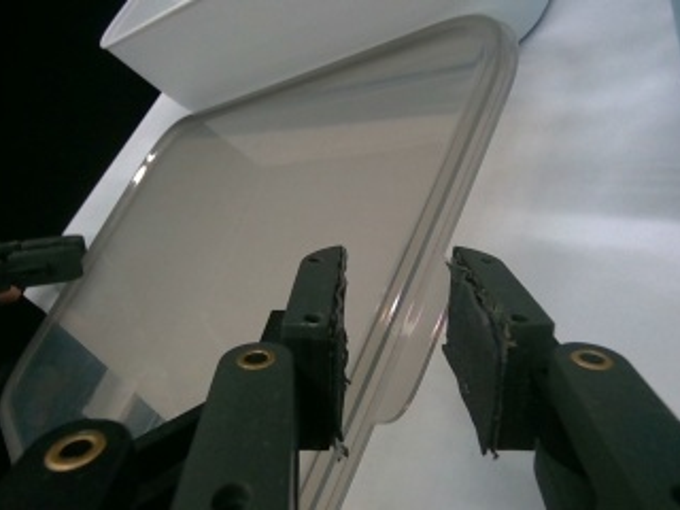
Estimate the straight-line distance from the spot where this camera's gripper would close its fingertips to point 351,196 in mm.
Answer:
98

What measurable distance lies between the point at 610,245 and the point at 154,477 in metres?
0.12

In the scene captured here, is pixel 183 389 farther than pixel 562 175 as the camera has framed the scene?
Yes

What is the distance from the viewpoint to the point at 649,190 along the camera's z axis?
125mm

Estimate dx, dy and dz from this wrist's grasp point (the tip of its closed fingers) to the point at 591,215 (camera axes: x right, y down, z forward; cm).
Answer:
(6.0, -2.0, 1.9)

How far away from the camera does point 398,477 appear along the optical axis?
0.418ft

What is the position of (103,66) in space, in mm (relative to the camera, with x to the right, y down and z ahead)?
(-249, -198, 493)

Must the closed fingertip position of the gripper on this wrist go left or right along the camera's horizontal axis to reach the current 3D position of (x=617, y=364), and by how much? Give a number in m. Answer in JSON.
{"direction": "right", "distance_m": 0.026}

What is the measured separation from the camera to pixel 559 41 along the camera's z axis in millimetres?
171

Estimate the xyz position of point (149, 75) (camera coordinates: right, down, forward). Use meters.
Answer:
(-0.135, -0.128, 0.332)

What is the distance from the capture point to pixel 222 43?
9.91 inches

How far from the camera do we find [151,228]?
314 millimetres

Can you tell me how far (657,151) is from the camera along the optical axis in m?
0.13

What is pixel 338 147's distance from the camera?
22.6 centimetres

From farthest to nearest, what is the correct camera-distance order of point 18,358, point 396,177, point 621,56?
point 18,358 > point 396,177 > point 621,56

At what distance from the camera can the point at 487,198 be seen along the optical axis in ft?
0.51

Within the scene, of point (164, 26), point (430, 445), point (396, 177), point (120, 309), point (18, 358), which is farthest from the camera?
point (18, 358)

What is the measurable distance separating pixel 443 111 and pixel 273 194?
0.321 ft

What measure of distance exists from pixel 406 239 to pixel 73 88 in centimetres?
45.8

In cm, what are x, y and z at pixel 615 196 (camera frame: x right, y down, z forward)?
(7.9, -1.7, 13.0)

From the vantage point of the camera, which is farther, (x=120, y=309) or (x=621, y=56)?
(x=120, y=309)

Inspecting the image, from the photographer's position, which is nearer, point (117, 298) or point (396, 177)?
point (396, 177)

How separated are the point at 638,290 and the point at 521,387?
0.213 ft

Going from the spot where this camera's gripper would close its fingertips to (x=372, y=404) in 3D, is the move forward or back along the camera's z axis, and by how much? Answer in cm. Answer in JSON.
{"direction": "forward", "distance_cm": 2.7}

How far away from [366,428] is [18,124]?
481mm

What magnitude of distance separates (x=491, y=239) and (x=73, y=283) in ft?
1.02

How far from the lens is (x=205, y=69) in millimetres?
288
